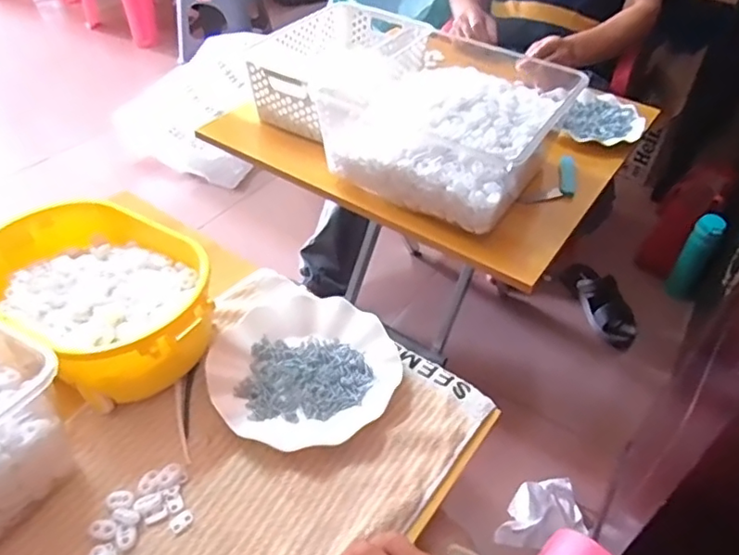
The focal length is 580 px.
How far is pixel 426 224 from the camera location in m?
0.78

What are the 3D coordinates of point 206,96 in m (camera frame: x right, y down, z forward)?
(-0.512, -0.568, 1.845)

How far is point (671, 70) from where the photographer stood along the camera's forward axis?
1.43 meters

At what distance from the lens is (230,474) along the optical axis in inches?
20.38

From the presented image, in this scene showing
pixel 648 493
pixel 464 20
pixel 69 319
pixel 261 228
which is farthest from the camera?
pixel 261 228

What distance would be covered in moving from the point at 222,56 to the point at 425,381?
1.71 metres

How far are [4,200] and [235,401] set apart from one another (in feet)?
5.18

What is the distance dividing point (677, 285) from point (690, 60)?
55.8cm

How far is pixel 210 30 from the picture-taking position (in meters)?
2.44

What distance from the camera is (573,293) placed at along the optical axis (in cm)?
129.0

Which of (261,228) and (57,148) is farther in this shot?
(57,148)

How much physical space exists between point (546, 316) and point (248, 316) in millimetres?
850

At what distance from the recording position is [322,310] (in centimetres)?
63.7

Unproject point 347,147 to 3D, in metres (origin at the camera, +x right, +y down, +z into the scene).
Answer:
(-0.030, -0.180, 0.799)

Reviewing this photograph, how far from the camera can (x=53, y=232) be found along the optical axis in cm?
63.5

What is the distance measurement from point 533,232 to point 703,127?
1049mm

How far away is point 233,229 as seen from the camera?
159.9 cm

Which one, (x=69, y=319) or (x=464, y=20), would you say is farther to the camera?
(x=464, y=20)

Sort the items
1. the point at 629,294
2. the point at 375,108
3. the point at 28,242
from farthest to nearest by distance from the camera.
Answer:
the point at 629,294, the point at 375,108, the point at 28,242

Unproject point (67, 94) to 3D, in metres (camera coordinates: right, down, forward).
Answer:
(-1.108, -0.673, 2.178)

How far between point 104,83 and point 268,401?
199.8 cm

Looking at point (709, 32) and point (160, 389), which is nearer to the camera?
point (160, 389)

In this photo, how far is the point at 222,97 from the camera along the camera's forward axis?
1.82 metres
